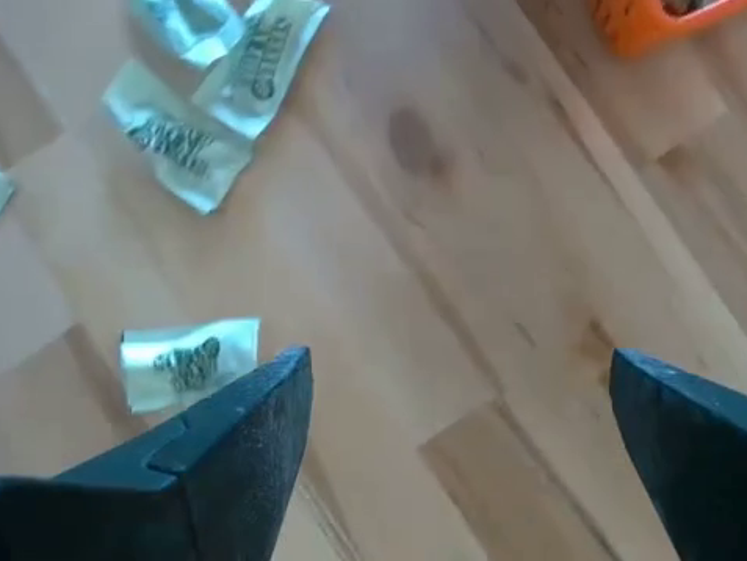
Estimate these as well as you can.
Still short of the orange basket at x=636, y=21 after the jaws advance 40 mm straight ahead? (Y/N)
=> Y
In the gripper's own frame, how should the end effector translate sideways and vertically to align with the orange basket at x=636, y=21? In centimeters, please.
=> 5.9 cm right, then 7.7 cm up
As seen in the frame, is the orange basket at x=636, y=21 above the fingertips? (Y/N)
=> Y
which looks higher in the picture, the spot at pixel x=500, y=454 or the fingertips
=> the fingertips
